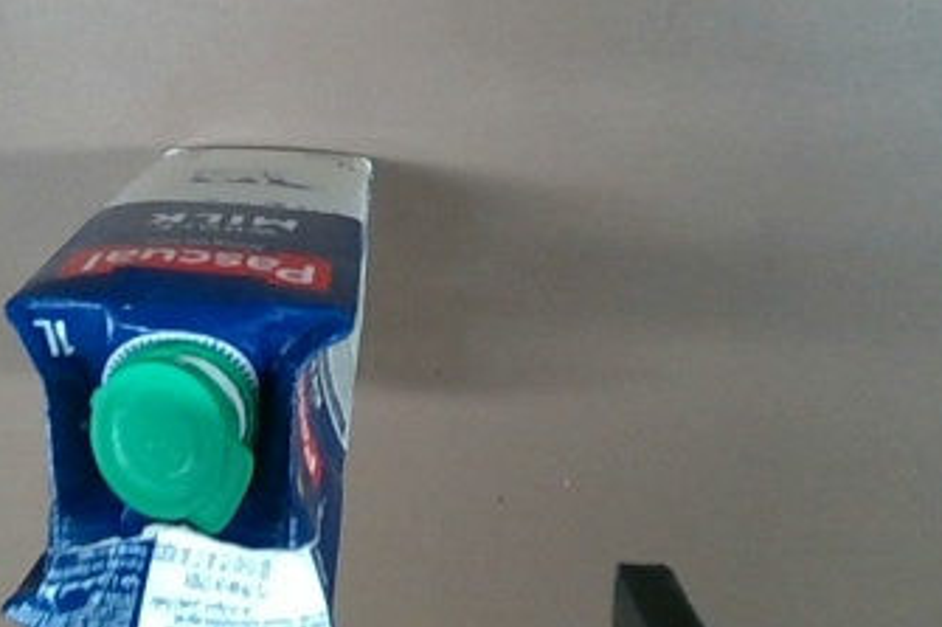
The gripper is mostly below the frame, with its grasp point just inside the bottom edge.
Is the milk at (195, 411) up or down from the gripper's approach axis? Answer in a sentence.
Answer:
To aim directly at the milk at (195, 411), the end effector must shift, in its own frame, up.
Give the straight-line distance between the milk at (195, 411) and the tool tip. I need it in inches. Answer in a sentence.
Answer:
The Euclidean distance from the gripper fingertips to the milk at (195, 411) is 1.9 in.
